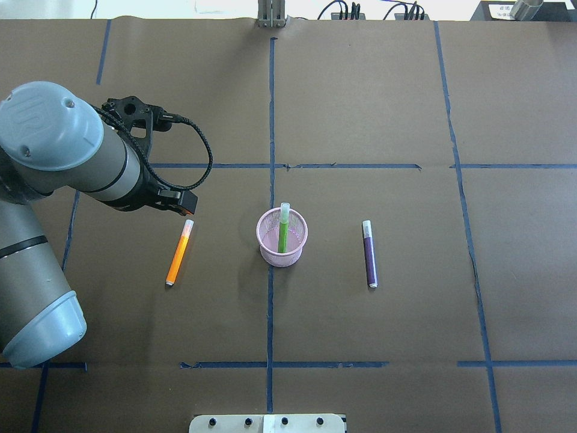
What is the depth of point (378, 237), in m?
0.84
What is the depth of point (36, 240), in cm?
40.5
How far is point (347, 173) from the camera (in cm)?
89.3
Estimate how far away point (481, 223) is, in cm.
85.7
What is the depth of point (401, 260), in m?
0.83
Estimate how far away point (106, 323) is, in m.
0.78
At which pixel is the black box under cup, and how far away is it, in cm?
(550, 11), 110.8 cm
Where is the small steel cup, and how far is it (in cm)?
(523, 10), 107.8 cm
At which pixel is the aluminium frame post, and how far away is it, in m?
(271, 14), 0.992 m
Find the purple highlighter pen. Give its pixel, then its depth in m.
(367, 225), 0.852 m
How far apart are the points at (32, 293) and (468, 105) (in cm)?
92.5
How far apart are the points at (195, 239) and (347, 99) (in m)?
0.47
